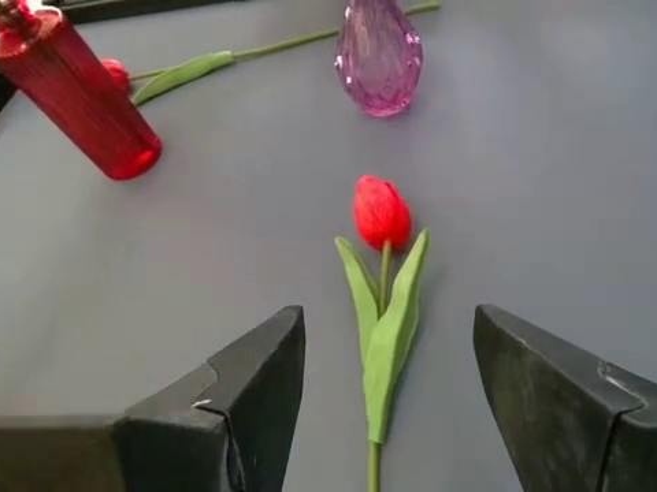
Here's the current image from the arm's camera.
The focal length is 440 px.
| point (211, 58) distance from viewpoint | 41 cm |
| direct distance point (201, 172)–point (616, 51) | 31 cm |
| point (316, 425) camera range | 22 cm |
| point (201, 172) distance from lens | 34 cm |
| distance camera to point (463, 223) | 26 cm |
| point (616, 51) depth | 31 cm |
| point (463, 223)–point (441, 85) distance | 13 cm |
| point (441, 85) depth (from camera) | 33 cm |
